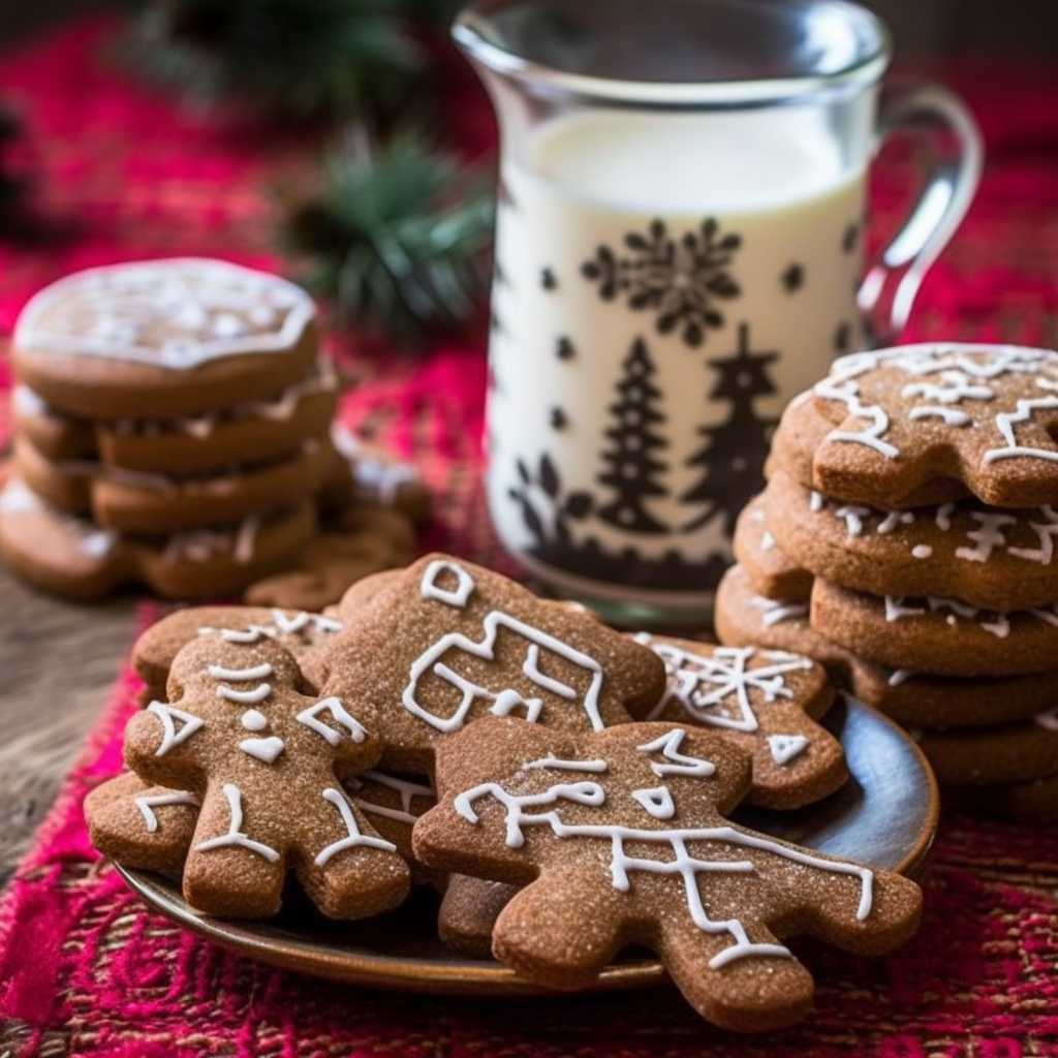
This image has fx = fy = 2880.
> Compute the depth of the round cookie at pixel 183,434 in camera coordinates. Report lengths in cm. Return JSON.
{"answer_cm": 74.8}
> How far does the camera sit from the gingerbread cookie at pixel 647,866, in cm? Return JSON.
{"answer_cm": 57.9}
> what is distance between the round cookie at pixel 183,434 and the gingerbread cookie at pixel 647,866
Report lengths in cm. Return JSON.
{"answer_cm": 22.4}
